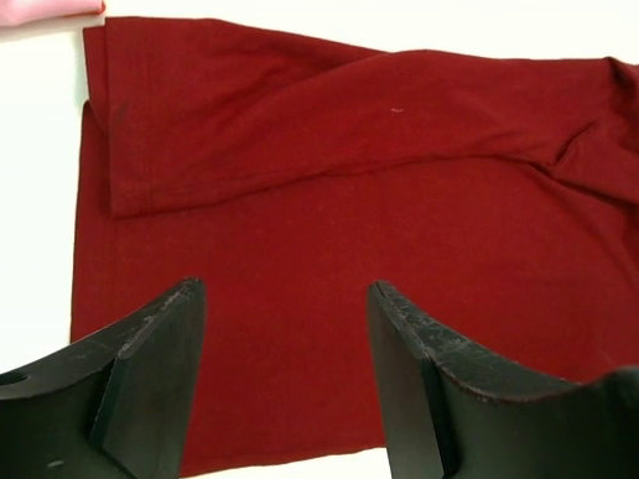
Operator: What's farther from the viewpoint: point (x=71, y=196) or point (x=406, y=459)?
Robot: point (x=71, y=196)
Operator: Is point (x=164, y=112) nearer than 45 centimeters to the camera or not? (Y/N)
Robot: Y
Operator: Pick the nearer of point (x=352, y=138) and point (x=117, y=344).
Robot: point (x=117, y=344)
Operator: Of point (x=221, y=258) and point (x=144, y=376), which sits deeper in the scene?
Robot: point (x=221, y=258)
